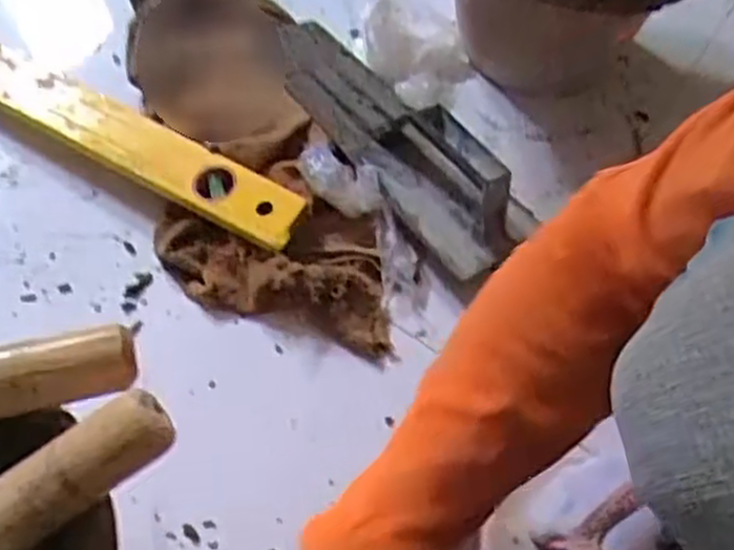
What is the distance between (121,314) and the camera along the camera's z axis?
619mm

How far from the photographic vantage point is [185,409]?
576mm

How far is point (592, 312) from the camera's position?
1.224 ft

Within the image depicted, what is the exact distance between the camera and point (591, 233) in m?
0.38

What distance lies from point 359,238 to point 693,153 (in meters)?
0.34

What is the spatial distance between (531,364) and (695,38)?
23.96 inches

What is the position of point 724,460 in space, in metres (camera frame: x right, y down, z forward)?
(0.090, 0.047, 0.197)

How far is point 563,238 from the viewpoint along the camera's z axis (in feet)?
1.29

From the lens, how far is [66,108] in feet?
2.20

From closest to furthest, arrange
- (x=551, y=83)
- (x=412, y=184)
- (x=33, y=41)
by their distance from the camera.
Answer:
(x=412, y=184)
(x=551, y=83)
(x=33, y=41)

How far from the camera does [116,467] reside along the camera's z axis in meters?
0.35

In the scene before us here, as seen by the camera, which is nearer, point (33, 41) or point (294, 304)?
point (294, 304)

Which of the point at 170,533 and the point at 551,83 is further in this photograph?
the point at 551,83

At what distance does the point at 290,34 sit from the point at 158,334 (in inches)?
12.16

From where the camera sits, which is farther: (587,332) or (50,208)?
(50,208)

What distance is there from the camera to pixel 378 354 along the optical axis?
609 millimetres

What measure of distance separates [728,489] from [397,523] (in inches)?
7.18

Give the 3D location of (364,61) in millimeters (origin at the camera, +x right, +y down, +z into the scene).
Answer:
(-2, -201, 739)

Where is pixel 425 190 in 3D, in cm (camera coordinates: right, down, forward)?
(5.0, -7.1, 66.3)

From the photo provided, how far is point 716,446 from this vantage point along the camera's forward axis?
0.20 metres

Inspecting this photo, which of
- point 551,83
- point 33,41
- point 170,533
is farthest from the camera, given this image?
point 33,41

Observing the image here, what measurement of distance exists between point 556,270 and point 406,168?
0.995ft

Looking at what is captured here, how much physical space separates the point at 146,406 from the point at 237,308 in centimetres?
25.8
